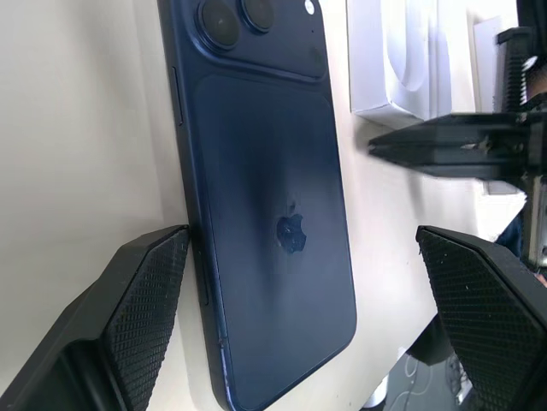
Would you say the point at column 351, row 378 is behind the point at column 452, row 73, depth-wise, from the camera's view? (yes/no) No
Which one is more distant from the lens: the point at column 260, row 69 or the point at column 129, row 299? The point at column 260, row 69
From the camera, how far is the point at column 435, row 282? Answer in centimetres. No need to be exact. 9 cm
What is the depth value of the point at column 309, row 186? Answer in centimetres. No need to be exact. 13 cm
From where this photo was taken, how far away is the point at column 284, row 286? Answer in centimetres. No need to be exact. 12 cm
